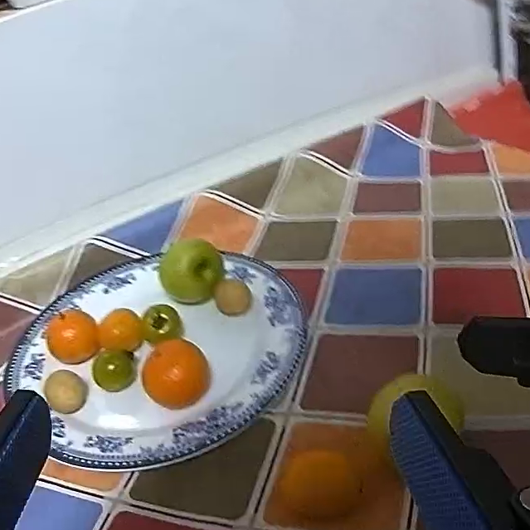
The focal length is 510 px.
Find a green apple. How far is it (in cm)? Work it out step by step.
Position in the image: (191, 268)
Edge pixels: (160, 255), (217, 286)
Apparent size = √((217 − 160)² + (286 − 255)²) = 65 px
Actual size ≈ 4.7 cm
Depth = focal length × actual size ÷ apparent size = 510 × 4.7 ÷ 65 = 36.9 cm
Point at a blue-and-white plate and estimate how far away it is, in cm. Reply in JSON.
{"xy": [276, 353], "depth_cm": 31.5}
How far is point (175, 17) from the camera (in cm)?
41.4
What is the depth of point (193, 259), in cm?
37.2
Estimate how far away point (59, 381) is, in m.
0.312
